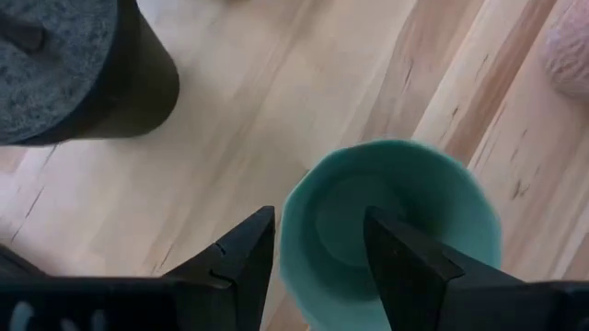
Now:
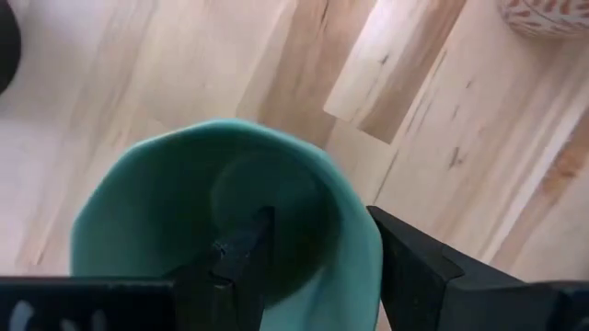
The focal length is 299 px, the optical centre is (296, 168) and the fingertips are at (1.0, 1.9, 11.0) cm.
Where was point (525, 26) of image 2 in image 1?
[570, 87]
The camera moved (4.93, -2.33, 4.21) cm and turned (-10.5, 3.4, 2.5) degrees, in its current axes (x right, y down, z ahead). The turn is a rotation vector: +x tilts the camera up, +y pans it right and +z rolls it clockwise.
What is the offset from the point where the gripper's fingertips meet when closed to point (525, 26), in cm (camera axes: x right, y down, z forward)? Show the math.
Match in image 1: (570, 87)
Lens distortion: small
Without the rotation = (570, 87) rotated by (10.5, -3.4, -2.5) degrees = (552, 18)
Shift in x = 552 - 525 = 27 px
Pixels from centre = 552 - 296 = 256 px
Depth = (focal length · move right - pixels from centre · move ahead) / shift = (299 · 4.93 - 256 · 4.21) / 27 = (1474.07 - 1077.76) / 27 = 396.31 / 27 = 14.7 cm
Right of the camera ≈ 11.4 cm
Down from the camera ≈ -7.1 cm
From the fingertips = (right, down, depth) - fingertips = (11.4, -7.1, 14.7) - (1.0, 1.9, 11.0) = (10.4, -9.0, 3.7) cm
Between the fingers? no
